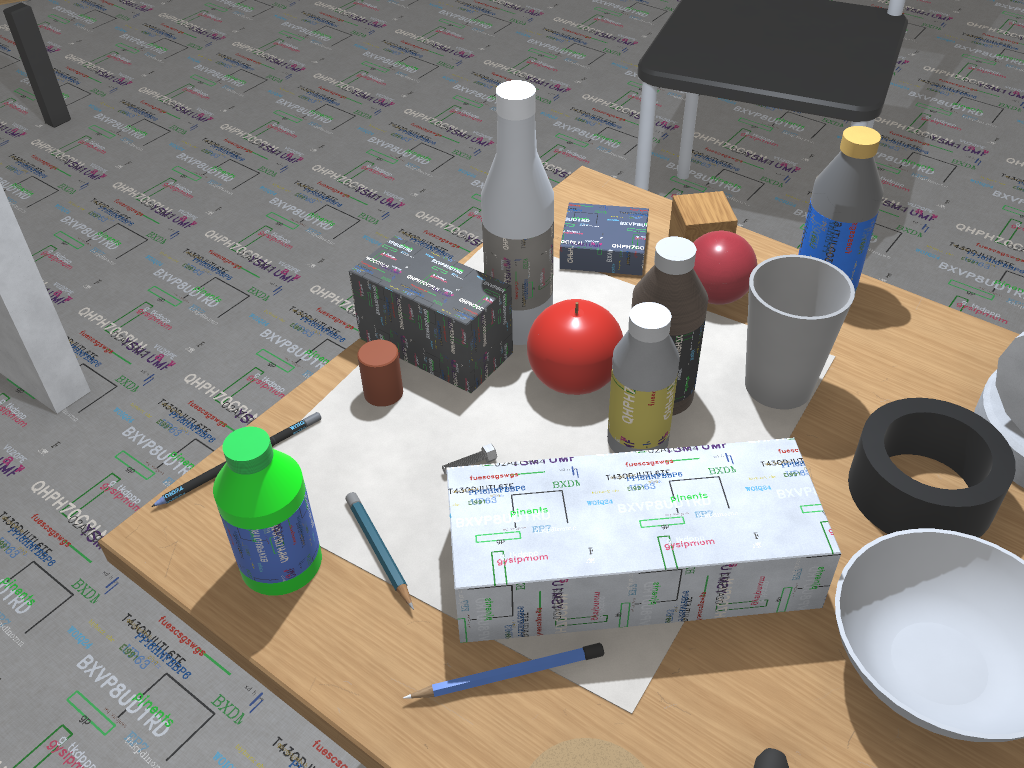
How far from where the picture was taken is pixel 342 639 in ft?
2.270

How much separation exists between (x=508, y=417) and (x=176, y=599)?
292mm

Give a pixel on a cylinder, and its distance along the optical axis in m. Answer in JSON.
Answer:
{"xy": [380, 372], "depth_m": 0.821}

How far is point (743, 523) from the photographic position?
0.675 m

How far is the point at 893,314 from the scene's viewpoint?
924 mm

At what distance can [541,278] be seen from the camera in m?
0.859

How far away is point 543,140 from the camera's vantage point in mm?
2545

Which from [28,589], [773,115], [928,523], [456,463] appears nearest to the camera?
[928,523]

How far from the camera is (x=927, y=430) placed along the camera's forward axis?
782 millimetres

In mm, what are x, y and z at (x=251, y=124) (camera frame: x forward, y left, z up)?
(2627, 675, 673)

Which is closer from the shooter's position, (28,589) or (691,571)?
(691,571)

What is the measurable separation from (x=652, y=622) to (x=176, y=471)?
1.282 meters

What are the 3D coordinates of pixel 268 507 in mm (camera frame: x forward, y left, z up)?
(657, 158, -80)

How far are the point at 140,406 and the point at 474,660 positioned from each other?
4.575 feet

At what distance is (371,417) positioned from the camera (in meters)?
0.841

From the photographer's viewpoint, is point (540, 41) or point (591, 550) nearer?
point (591, 550)

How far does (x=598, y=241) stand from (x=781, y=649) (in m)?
0.434

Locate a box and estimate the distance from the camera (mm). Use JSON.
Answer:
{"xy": [434, 312], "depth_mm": 820}

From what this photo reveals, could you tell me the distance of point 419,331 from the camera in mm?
848
